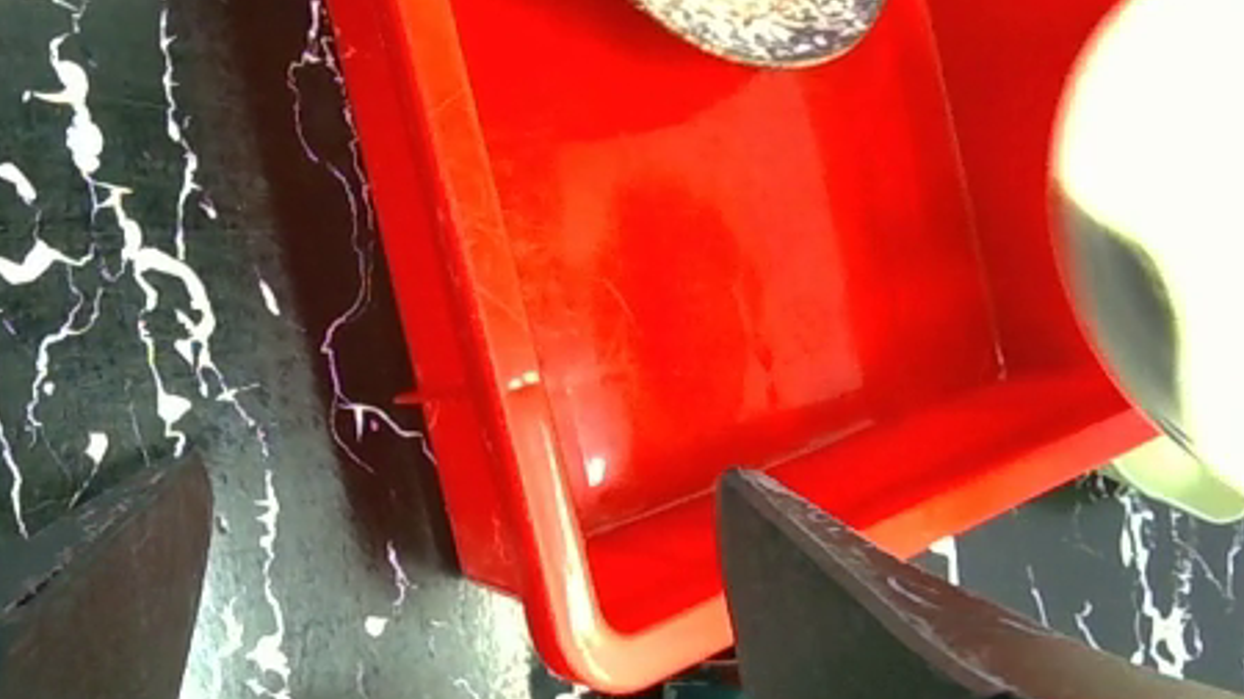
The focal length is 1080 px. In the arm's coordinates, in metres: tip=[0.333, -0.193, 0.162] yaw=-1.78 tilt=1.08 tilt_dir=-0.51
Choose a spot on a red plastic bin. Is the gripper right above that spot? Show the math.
Red plastic bin: at (684, 266)
Spot straight below the gripper: (186, 492)
Gap right in the picture ≈ 0.161 m
Gap up in the picture ≈ 0.077 m
Picture right, in the arm's axes = (cos(yaw), sin(yaw)) = (cos(-1.78), sin(-1.78)) = (-0.208, -0.978)
Picture up, in the arm's axes = (-sin(yaw), cos(yaw)) = (0.978, -0.208)
Move = gap right * picture right + gap up * picture up = 0.161 * (-0.208, -0.978) + 0.077 * (0.978, -0.208) = (0.042, -0.173) m
Target = tip + move = (0.333, -0.193) + (0.042, -0.173) = (0.375, -0.366) m
Distance to move = sqrt(0.042^2 + (-0.173)^2) = 0.178 m
Lined up (within 0.02 m)? 0.178 >= 0.02, so no
